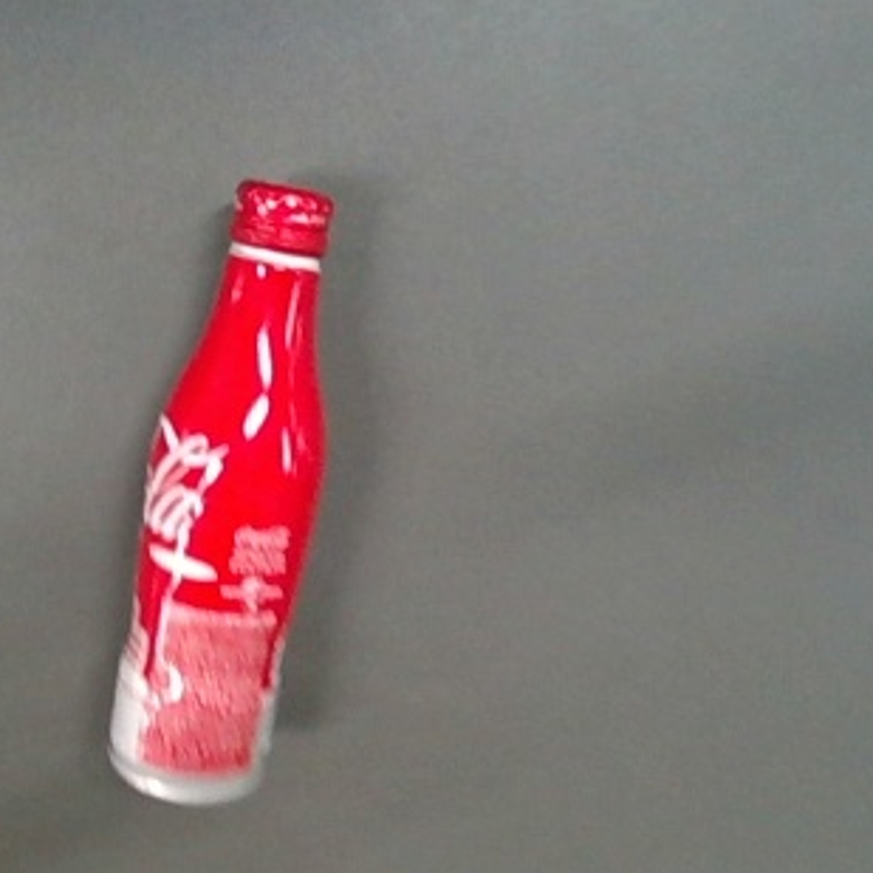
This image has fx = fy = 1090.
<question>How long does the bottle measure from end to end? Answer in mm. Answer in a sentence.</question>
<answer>Along its longest axis, the bottle measures 186 millimeters.</answer>
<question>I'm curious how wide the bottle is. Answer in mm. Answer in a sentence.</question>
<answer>The true width of the bottle is 49 millimeters.</answer>
